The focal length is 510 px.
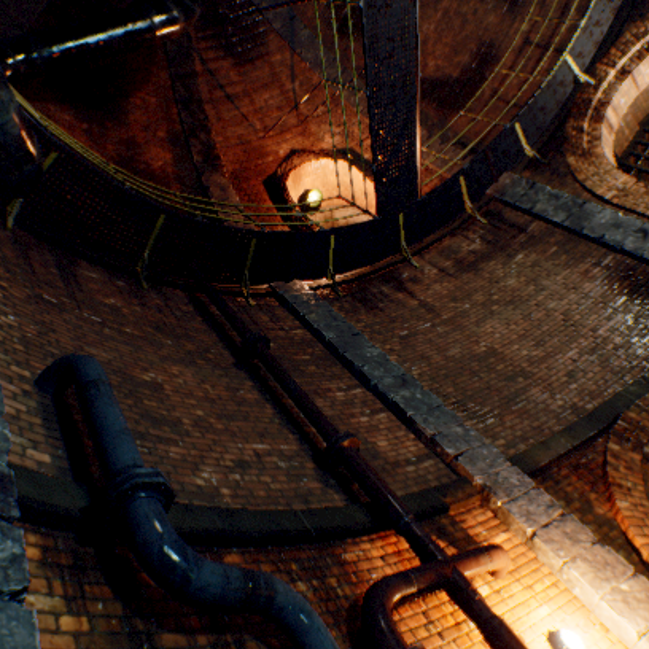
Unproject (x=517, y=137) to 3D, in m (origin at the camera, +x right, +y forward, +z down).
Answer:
(4.09, 10.82, -3.96)

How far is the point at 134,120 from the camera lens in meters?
11.1

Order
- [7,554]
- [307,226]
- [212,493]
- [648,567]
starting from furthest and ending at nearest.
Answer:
[307,226] → [648,567] → [212,493] → [7,554]

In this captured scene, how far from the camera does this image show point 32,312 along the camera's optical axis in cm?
461

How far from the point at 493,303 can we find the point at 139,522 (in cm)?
792

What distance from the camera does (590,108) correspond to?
35.1 feet

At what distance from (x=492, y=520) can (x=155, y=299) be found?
5.17 m

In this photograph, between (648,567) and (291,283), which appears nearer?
(648,567)

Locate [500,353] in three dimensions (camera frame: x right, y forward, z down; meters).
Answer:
(2.83, 8.23, 0.47)

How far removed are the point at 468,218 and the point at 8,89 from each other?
915 centimetres

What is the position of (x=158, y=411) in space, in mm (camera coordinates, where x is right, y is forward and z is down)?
(-1518, 4626, 789)

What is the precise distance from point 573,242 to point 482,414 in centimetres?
451

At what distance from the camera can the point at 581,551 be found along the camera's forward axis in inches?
201

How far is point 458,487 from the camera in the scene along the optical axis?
5665 mm

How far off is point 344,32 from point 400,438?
11.6 meters

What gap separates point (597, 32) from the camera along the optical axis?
34.5 feet

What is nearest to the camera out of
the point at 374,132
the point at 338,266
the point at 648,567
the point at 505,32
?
the point at 648,567

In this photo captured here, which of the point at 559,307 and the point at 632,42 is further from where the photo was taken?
the point at 632,42

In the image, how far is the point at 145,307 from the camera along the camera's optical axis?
22.2 feet

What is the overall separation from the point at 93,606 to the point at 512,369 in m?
6.86

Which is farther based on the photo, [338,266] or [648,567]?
[338,266]

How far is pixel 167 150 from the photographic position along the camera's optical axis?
37.2ft

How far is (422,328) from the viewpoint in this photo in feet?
29.0
